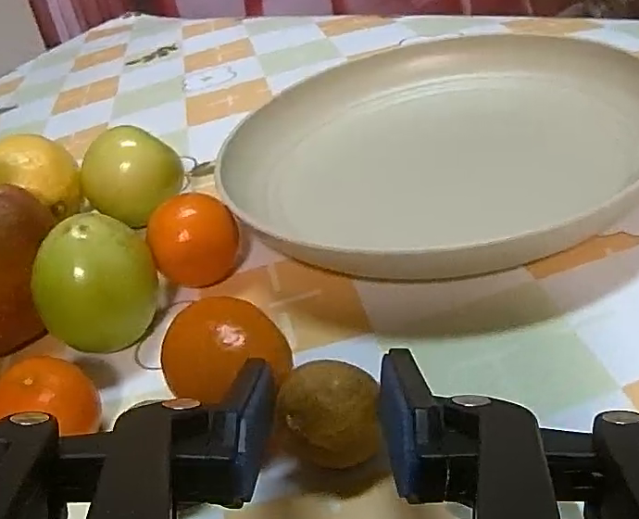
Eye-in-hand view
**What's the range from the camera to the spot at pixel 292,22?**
roughly 55.2 centimetres

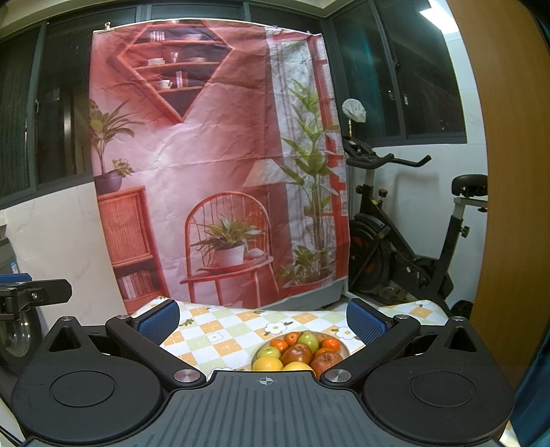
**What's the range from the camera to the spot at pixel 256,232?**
roughly 119.0 centimetres

